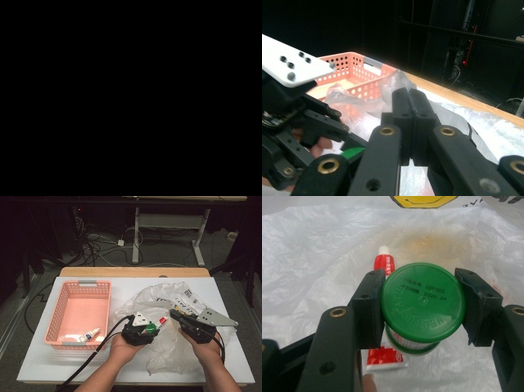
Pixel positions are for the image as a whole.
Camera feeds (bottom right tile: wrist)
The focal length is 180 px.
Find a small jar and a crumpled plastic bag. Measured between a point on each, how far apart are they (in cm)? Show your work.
Small jar: pixel (422, 304), depth ~ 7.3 cm
Crumpled plastic bag: pixel (297, 270), depth ~ 18.6 cm
Difference in the image plane ~ 12.7 cm
Depth difference = 18.6 - 7.3 = 11.3 cm
Total distance = sqrt(difference in the image plane**2 + depth difference**2) = sqrt(12.7**2 + 11.3**2) = 17.0 cm
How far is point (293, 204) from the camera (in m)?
0.239
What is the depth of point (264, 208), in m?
0.222
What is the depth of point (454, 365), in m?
0.153
